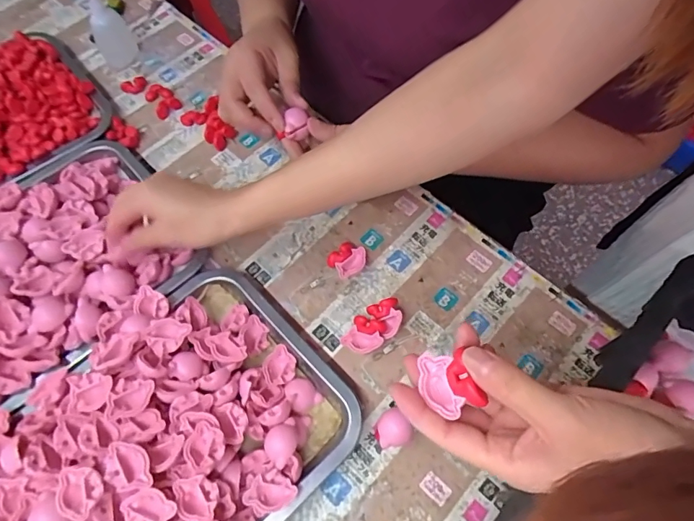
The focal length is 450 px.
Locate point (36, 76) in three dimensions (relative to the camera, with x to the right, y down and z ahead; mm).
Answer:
(-363, -215, 528)

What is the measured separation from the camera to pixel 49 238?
0.41 m

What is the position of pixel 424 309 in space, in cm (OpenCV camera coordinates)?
(7.4, 4.7, 43.3)

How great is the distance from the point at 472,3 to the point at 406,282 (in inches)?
13.03

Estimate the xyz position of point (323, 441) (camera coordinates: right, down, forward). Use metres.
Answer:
(-0.020, 0.152, 0.379)

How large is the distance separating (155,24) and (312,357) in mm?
523

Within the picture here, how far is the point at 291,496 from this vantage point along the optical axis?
33.9cm

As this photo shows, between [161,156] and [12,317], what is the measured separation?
0.754 ft

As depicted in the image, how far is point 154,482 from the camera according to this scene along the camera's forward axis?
1.063 feet

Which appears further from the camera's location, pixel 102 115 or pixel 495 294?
pixel 102 115

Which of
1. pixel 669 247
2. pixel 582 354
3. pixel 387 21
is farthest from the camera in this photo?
pixel 387 21

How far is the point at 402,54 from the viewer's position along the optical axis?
1.810ft

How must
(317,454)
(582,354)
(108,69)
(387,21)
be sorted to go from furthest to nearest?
(108,69) > (387,21) > (582,354) > (317,454)

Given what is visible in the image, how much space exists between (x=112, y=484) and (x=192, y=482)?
5.3 cm

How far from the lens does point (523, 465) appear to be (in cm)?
21.1

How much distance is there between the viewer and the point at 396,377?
0.41m

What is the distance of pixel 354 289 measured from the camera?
1.450ft

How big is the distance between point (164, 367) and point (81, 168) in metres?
0.25

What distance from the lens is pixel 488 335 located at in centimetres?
42.0

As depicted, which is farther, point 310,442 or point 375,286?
point 375,286

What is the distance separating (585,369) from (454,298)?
0.425 feet

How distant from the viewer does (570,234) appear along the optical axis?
1328 millimetres

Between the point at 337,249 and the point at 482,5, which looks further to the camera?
the point at 482,5
